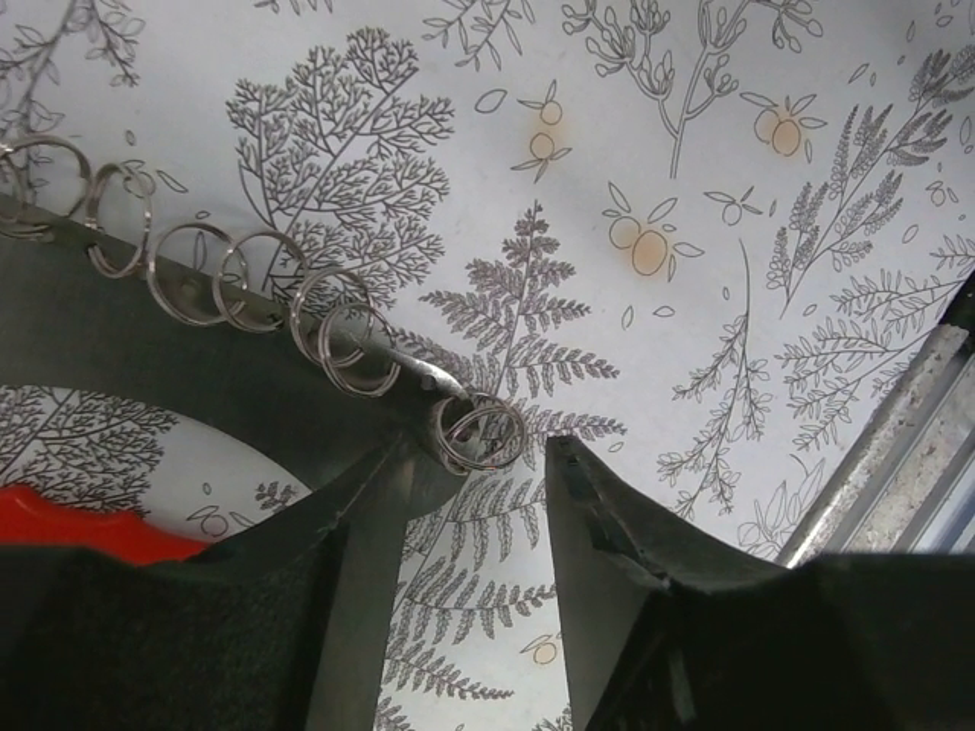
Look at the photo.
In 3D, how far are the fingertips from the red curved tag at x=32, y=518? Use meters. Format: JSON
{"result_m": 0.102}
